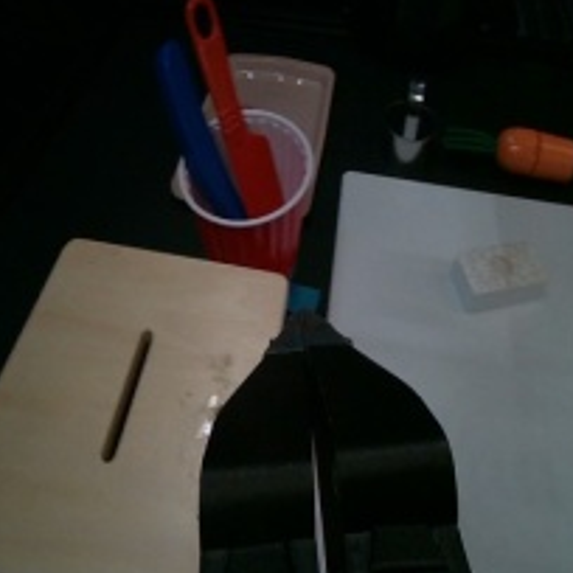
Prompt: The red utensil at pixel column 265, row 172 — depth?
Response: about 0.398 meters

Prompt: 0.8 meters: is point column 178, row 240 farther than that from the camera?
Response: no

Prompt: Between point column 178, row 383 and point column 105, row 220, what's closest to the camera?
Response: point column 178, row 383

